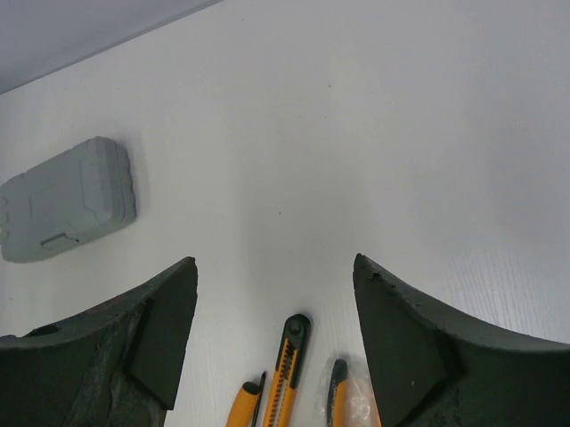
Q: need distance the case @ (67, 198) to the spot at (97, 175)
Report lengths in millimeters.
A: 54 millimeters
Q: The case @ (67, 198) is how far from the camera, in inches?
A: 17.1 inches
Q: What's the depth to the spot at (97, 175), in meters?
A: 0.425 meters
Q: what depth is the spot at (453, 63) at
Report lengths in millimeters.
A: 352 millimeters
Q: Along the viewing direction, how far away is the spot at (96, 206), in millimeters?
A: 417 millimeters
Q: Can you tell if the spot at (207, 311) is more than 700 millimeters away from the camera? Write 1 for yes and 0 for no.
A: 0
